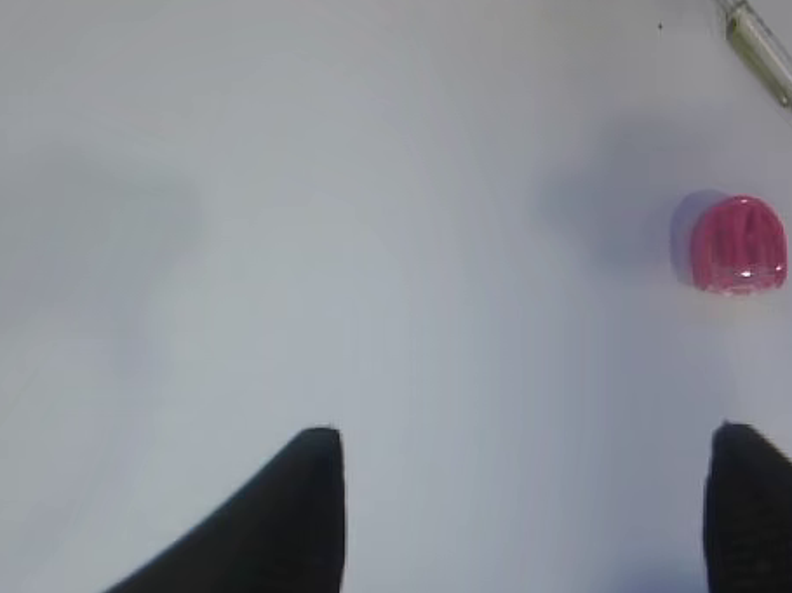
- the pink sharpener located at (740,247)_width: 38 mm.
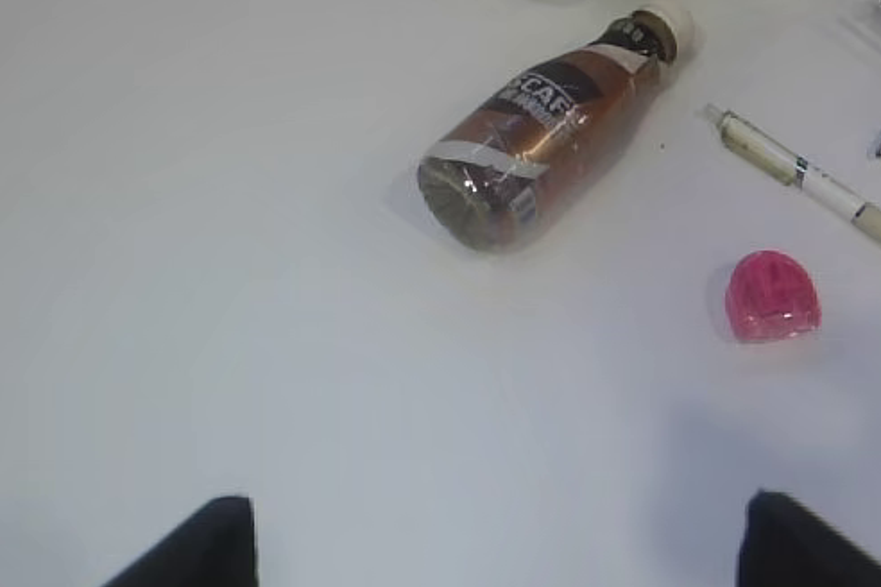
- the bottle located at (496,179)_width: 63 mm.
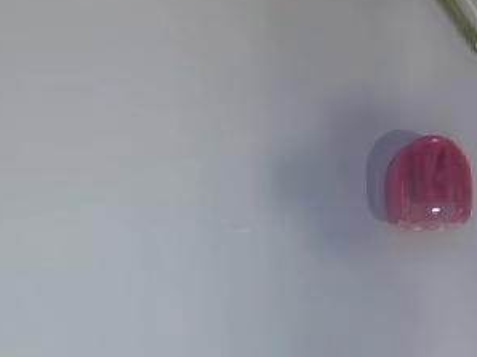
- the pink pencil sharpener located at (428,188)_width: 38 mm.
